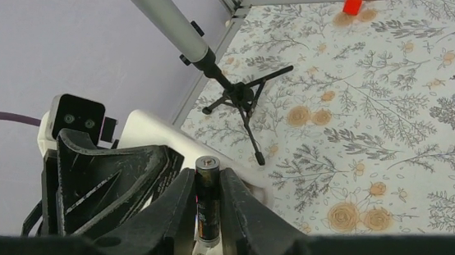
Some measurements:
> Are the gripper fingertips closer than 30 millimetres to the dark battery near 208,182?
yes
